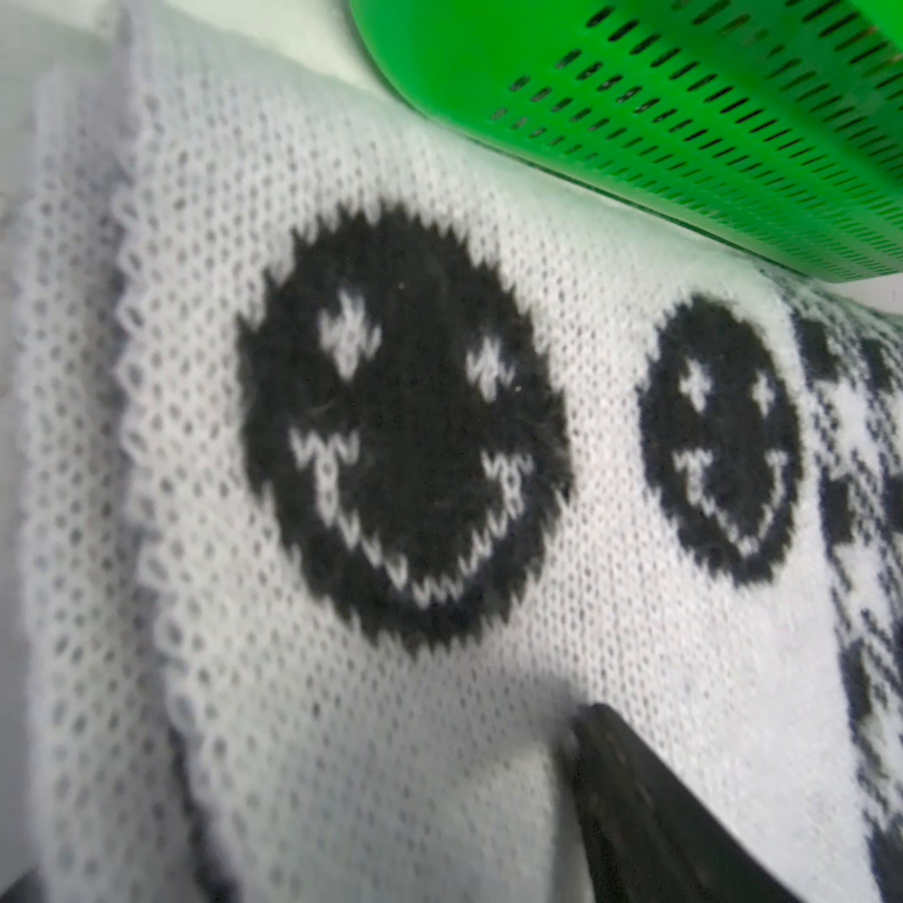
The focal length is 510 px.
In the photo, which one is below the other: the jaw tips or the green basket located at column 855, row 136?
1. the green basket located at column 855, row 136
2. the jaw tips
2
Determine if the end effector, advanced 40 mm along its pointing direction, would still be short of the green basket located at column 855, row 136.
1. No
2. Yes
2
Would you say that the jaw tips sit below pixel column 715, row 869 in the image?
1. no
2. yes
1
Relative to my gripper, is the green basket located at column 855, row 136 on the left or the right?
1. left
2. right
2
